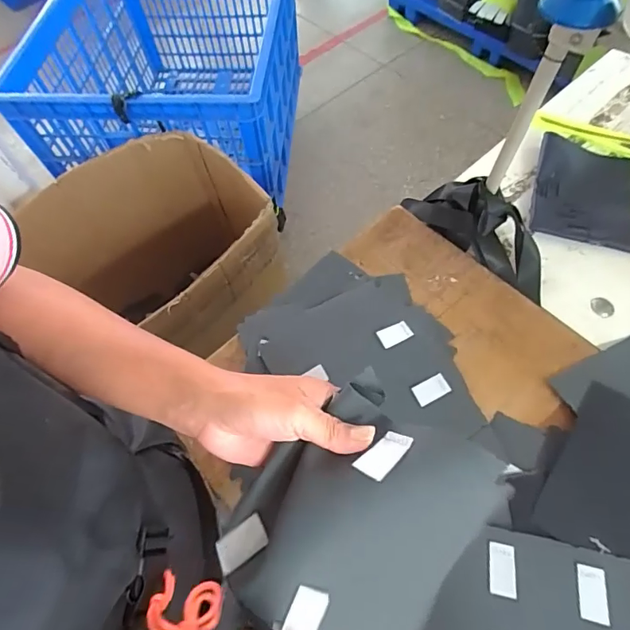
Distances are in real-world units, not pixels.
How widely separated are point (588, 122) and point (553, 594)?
2.049 feet

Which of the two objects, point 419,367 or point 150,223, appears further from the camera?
point 150,223

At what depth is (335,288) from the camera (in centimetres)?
54.3

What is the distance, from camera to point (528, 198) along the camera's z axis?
0.607 m

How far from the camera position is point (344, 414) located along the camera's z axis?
304 mm

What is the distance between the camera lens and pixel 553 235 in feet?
1.874

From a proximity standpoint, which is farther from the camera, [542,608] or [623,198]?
[623,198]

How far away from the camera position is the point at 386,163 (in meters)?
1.740

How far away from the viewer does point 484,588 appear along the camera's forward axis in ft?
1.283

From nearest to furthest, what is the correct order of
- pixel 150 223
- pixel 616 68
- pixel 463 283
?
pixel 463 283 → pixel 616 68 → pixel 150 223

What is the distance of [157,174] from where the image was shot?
3.391ft

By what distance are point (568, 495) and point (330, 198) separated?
4.690ft

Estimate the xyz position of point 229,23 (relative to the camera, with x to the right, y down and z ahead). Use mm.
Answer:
(-412, -1407, 2022)

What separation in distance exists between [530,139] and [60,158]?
4.202 feet

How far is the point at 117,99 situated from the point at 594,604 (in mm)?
1234

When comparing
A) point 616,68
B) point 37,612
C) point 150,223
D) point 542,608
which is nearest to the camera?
point 37,612

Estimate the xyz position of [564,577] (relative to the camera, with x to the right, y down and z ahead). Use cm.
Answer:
(20.2, 21.0, 39.2)

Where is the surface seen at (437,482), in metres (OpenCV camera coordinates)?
(0.073, 0.098, 0.282)

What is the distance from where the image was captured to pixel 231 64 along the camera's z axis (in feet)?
7.077

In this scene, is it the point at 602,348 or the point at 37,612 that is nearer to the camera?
the point at 37,612

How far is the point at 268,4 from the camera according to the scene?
1.881 meters

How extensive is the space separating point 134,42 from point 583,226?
91.54 inches

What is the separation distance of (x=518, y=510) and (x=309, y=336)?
0.840 ft
